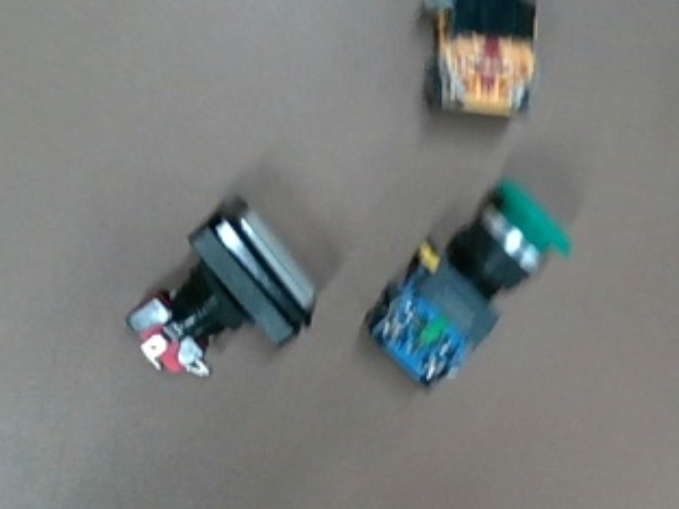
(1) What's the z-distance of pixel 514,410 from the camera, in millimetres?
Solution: 346
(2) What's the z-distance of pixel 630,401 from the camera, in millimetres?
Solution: 349
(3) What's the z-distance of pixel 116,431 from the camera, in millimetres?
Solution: 334
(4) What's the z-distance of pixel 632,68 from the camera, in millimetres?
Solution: 323
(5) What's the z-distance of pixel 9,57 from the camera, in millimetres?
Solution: 307
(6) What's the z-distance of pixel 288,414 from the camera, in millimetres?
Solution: 338
